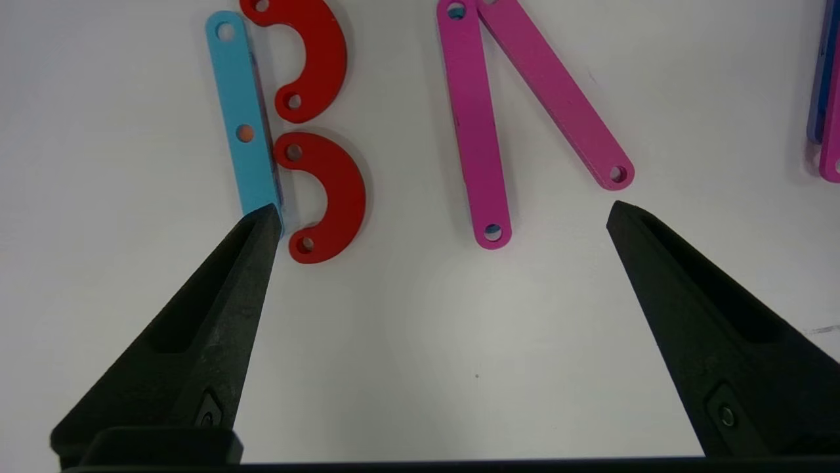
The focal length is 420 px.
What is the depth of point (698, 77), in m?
0.22
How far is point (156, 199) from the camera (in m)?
0.24
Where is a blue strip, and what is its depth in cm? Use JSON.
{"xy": [242, 117], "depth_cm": 21.7}
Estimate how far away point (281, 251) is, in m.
0.24
